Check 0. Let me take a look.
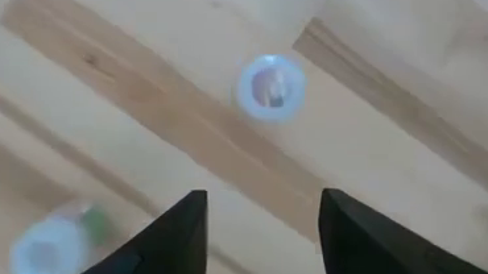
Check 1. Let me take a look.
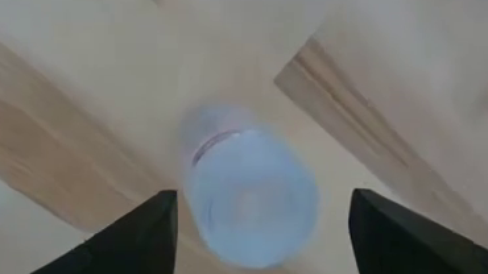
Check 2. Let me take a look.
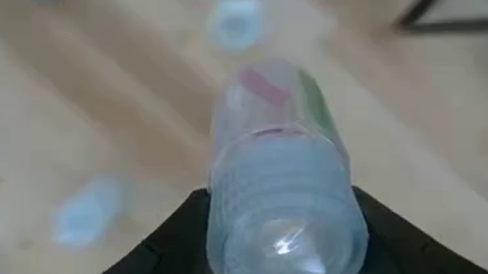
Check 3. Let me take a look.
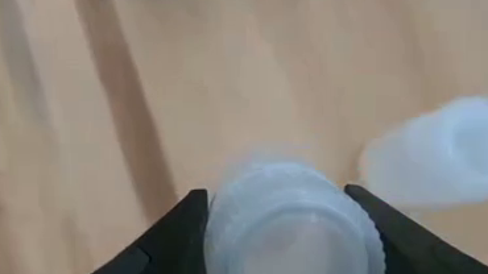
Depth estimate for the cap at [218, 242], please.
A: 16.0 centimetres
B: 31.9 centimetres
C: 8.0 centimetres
C
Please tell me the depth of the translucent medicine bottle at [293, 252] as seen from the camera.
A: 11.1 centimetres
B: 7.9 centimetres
B
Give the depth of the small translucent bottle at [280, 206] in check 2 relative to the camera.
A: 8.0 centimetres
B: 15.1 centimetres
A
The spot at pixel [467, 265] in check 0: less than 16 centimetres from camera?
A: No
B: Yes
B
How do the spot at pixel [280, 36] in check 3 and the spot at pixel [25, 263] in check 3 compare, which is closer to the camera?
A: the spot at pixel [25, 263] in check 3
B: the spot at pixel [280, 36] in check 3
B
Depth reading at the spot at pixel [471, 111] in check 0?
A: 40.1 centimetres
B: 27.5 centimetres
B
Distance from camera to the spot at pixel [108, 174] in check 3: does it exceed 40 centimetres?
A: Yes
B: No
B
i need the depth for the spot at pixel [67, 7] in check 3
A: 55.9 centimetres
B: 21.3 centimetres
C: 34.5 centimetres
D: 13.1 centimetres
C
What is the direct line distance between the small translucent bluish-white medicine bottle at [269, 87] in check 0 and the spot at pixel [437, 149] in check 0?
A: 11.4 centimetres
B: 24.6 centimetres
A
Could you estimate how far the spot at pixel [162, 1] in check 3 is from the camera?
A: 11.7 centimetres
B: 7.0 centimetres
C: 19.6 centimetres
C
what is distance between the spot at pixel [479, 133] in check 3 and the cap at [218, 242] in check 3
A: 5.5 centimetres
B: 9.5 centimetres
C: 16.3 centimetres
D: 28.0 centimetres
B
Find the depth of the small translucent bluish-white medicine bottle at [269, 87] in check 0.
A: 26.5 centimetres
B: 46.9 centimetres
A
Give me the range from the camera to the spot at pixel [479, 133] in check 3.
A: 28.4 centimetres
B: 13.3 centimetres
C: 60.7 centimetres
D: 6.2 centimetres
B
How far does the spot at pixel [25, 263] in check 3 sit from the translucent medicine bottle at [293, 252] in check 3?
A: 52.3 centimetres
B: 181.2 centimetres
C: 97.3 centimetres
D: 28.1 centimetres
D
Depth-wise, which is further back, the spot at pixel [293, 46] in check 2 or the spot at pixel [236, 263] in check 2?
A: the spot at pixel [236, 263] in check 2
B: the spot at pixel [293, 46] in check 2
B
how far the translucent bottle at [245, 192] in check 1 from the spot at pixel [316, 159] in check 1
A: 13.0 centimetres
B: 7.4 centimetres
B
